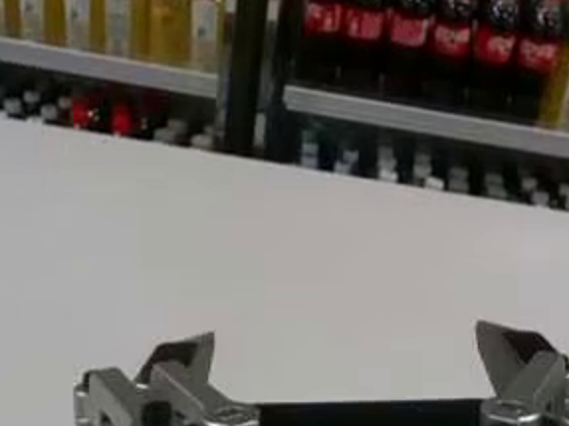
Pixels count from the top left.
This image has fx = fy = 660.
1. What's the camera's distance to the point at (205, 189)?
about 0.560m
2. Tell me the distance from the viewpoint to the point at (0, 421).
about 0.322m
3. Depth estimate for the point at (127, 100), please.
about 1.295m
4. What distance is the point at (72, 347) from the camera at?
about 0.372m
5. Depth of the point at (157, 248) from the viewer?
about 0.471m
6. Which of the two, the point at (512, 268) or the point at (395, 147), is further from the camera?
the point at (395, 147)
